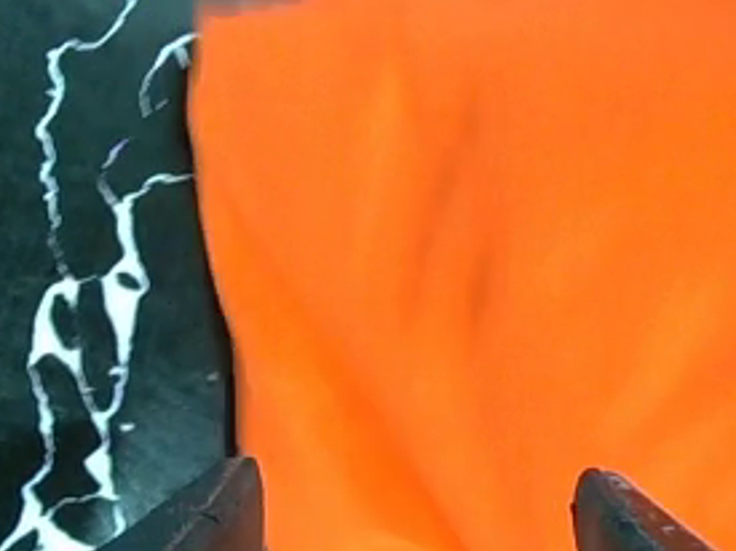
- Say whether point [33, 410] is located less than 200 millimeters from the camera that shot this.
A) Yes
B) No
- B) No
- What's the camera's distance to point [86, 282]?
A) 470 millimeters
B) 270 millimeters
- B) 270 millimeters
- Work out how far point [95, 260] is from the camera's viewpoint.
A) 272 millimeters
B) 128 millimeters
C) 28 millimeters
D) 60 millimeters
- A) 272 millimeters
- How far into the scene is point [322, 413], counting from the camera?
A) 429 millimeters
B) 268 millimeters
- B) 268 millimeters
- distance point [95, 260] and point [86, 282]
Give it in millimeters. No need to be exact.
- 6 millimeters
